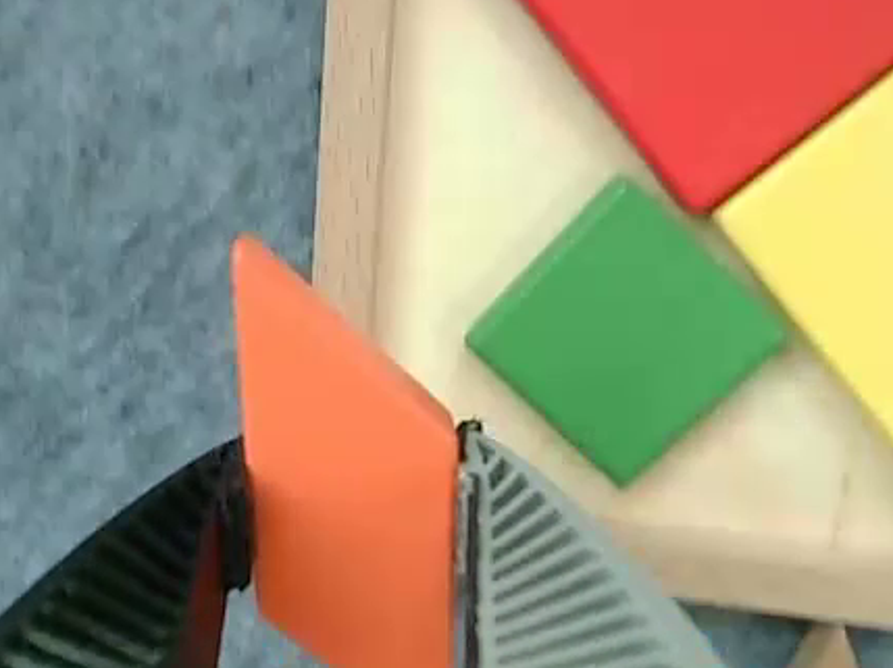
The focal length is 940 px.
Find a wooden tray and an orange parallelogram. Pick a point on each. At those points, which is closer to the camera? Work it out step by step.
Wooden tray: pixel (363, 82), depth ~ 14.6 cm
Orange parallelogram: pixel (342, 537), depth ~ 12.4 cm
Depths: 12.4 < 14.6
Closer: orange parallelogram
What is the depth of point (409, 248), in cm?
15.7
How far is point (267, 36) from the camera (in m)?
0.15
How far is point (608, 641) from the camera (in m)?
0.09
